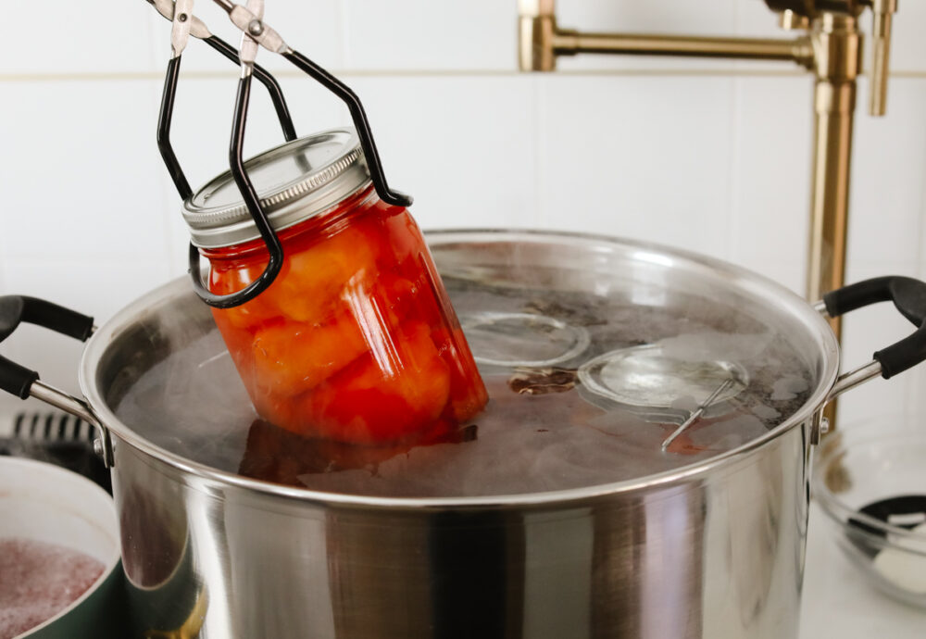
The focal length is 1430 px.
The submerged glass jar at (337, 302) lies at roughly 568 millimetres from the camera.
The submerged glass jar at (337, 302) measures 91 millimetres across.
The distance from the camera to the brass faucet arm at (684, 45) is 760 millimetres.
